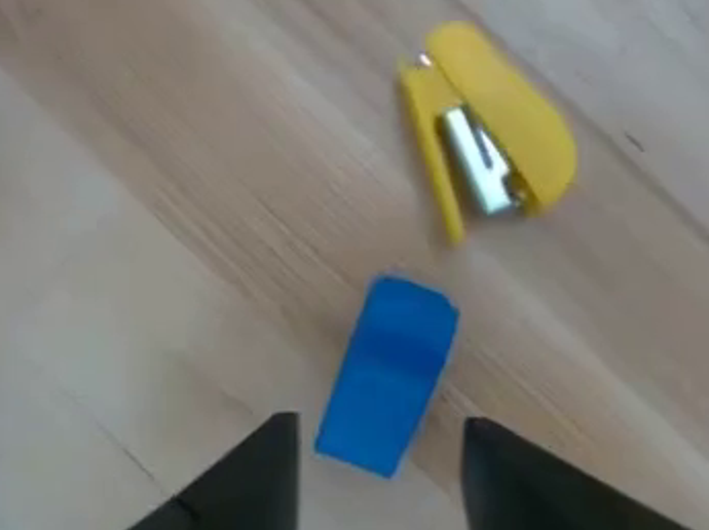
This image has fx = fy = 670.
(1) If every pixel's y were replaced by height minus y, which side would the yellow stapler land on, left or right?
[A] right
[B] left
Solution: A
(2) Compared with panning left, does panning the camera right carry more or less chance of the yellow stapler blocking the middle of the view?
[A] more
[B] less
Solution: A
